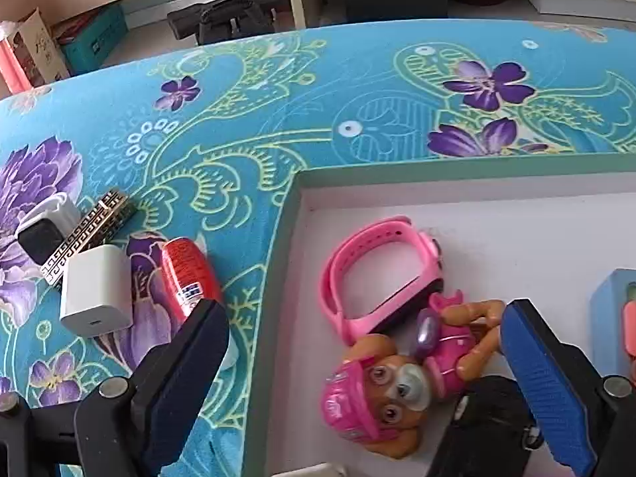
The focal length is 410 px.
<question>width of the pink watch near <405, 304>?
(A) 5.9 cm
(B) 9.7 cm</question>
<answer>A</answer>
<question>Which is the more faraway one, the pink watch near <405, 304> or the shallow white box near <520, 226>?
(A) the pink watch
(B) the shallow white box</question>
<answer>B</answer>
<question>What's the 3D distance the white charger near <96, 283> to the shallow white box near <520, 226>?
(A) 23.0 cm
(B) 50.4 cm</question>
<answer>A</answer>
<question>Find the depth of the white charger near <96, 283>.
(A) 18.1 cm
(B) 26.2 cm</question>
<answer>A</answer>
